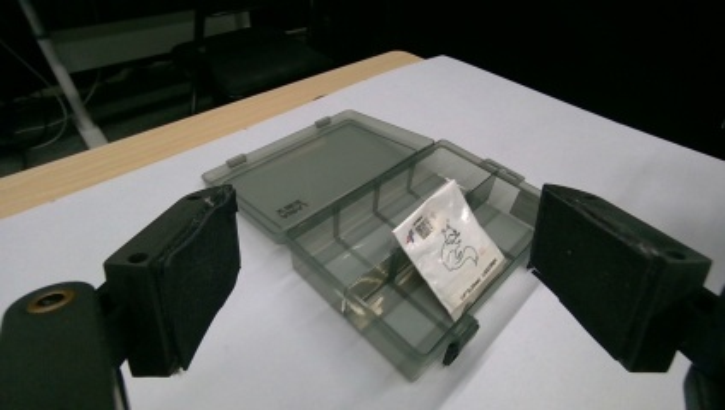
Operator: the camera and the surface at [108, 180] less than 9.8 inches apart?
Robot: No
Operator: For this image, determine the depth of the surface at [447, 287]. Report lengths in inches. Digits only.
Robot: 10.6
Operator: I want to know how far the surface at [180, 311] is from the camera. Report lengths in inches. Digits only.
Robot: 2.7
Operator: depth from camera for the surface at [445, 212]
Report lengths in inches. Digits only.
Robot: 11.5
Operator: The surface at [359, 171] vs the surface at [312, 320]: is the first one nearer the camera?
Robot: No
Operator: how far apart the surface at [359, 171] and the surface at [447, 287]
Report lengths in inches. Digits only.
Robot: 6.3
